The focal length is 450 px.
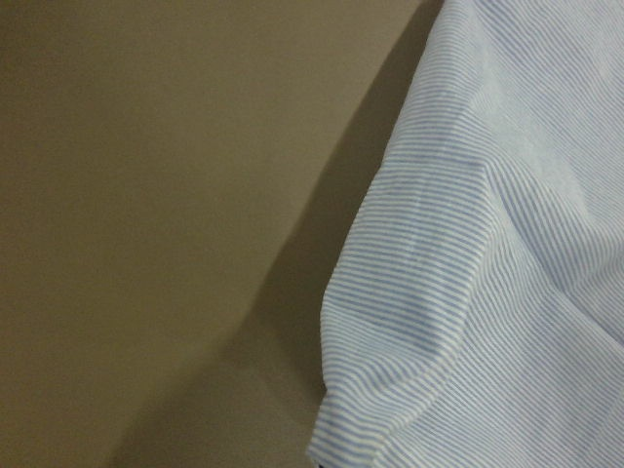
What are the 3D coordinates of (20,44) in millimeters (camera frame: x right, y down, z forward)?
(-112, -74, 174)

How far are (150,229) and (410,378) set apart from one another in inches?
4.81

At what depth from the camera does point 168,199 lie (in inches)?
7.54

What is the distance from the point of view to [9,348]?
0.573 ft

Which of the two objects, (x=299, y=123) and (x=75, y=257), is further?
(x=299, y=123)

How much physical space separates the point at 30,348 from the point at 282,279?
0.104 m

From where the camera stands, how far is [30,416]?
0.178m

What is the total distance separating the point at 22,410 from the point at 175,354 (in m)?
0.060

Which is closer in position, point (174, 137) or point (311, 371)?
point (174, 137)

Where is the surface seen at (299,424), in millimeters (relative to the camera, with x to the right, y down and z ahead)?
(-6, 88, 212)

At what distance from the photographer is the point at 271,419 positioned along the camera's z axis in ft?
0.683

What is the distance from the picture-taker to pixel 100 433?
0.186m

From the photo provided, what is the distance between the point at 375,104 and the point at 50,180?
0.480 feet

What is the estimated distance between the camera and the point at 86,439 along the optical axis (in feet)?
0.604

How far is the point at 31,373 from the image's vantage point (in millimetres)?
177

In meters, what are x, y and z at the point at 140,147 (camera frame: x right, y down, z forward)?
(-0.071, -0.037, 0.188)

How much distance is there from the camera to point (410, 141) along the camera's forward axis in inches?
8.19

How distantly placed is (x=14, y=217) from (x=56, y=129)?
3.8 centimetres

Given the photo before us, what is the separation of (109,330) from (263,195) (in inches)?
3.36

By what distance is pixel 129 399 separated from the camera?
7.43 inches

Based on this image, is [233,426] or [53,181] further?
[233,426]
